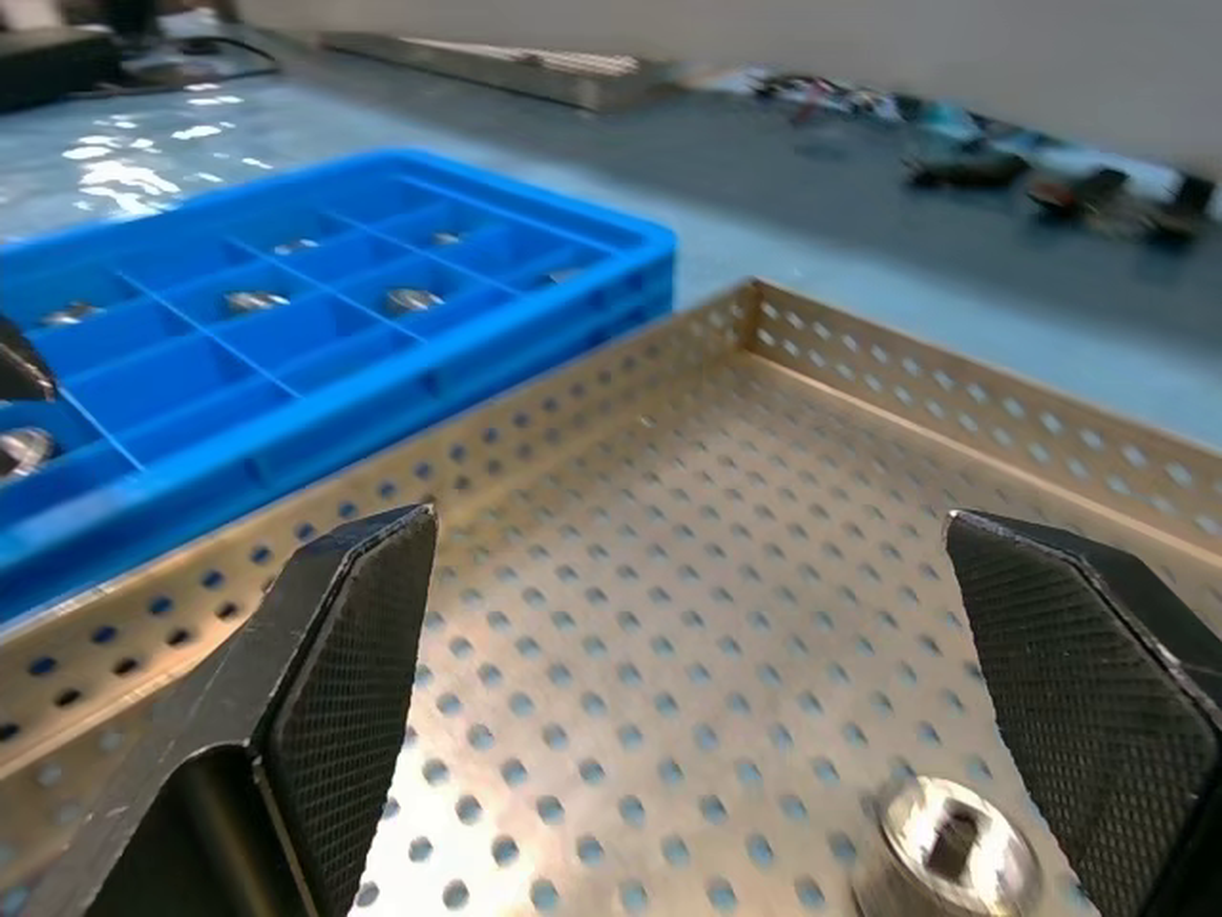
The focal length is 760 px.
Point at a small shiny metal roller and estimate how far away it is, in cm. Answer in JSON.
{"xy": [944, 854], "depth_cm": 16.4}
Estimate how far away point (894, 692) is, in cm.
22.6
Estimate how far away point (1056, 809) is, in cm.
7.6
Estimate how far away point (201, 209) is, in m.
0.399
